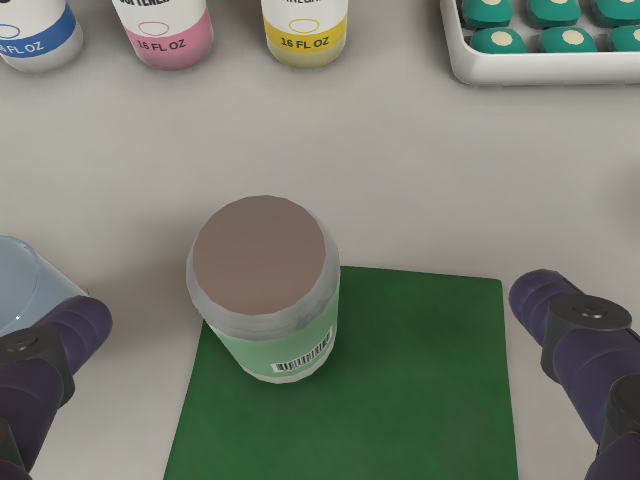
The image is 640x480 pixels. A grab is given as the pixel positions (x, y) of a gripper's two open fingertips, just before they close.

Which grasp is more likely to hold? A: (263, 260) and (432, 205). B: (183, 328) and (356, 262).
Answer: B

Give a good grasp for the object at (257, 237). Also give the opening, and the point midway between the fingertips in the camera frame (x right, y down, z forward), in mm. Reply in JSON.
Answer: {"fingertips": [[174, 317], [359, 261]], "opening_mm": 88, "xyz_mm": [-23, 22, 211]}

